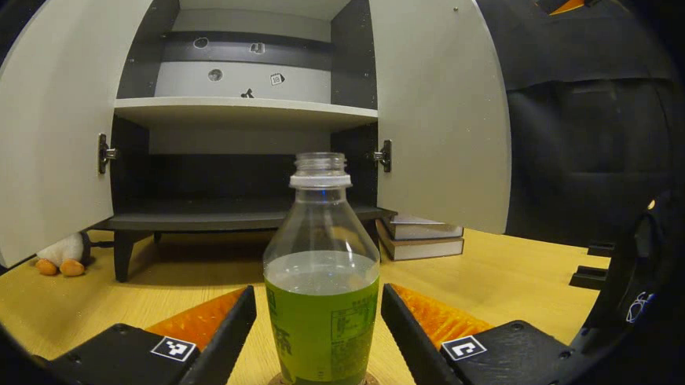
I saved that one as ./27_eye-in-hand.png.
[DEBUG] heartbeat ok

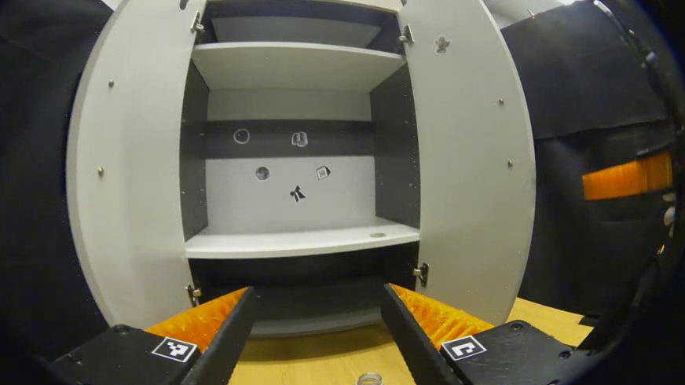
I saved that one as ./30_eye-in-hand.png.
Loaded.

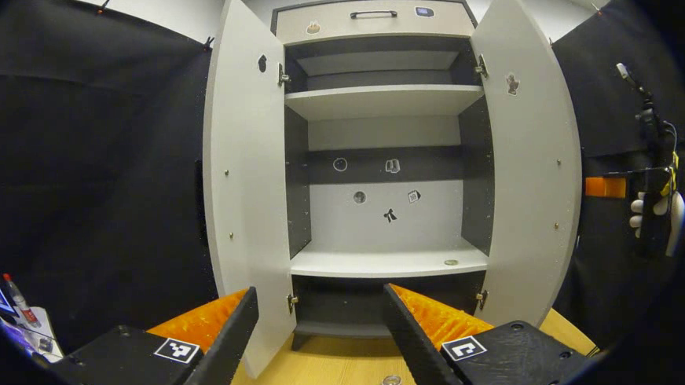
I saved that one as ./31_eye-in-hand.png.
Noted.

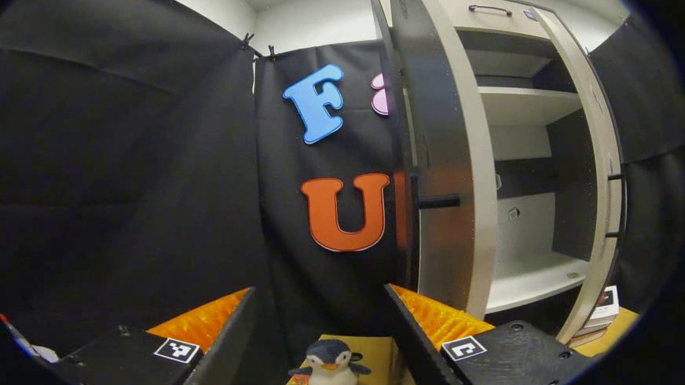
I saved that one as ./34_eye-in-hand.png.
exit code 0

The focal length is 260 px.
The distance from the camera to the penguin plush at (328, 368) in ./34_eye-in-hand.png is 476mm.
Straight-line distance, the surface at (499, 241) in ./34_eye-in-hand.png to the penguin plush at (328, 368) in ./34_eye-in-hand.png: 582mm.
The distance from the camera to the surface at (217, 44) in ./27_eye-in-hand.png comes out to 503mm.
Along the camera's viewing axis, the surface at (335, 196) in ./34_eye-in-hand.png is 992mm out.
